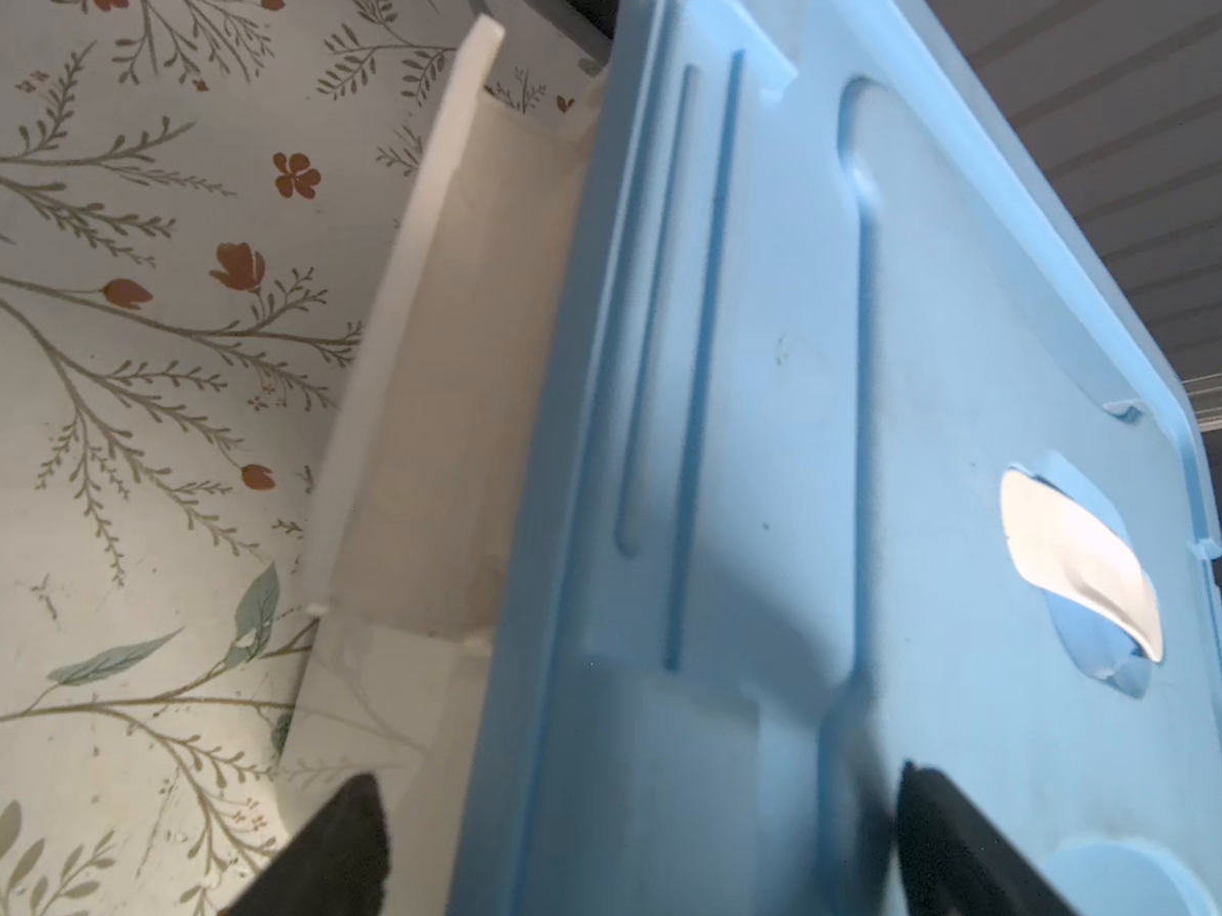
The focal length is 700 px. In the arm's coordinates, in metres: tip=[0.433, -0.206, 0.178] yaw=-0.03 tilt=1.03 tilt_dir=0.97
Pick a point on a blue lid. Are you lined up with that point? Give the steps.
Blue lid: pixel (850, 334)
Spot straight below the gripper: (637, 816)
Offset right in the image ~ 0.038 m
Offset up in the image ~ 0.072 m
Image right, in the arm's axes = (cos(yaw), sin(yaw)) = (cos(-0.03), sin(-0.03)) = (1.000, -0.030)
Image up, in the arm's axes = (-sin(yaw), cos(yaw)) = (0.030, 1.000)
Move = offset right * image right + offset up * image up = 0.038 * (1.000, -0.030) + 0.072 * (0.030, 1.000) = (0.040, 0.071) m
New position = tip + move = (0.433, -0.206) + (0.040, 0.071) = (0.473, -0.135) m
Distance to move = sqrt(0.040**2 + 0.071**2) = 0.081 m
Lined up (within 0.02 m)? 0.081 >= 0.02, so no
